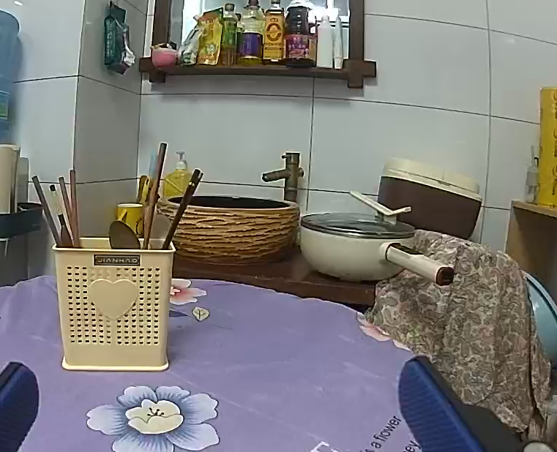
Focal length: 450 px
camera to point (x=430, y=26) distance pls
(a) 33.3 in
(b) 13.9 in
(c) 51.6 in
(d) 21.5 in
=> c
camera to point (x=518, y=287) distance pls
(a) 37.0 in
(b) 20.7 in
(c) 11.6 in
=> a
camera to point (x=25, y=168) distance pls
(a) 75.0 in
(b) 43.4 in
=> b
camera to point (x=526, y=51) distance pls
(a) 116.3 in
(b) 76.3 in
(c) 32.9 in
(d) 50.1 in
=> d
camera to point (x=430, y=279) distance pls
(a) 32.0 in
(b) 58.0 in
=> a
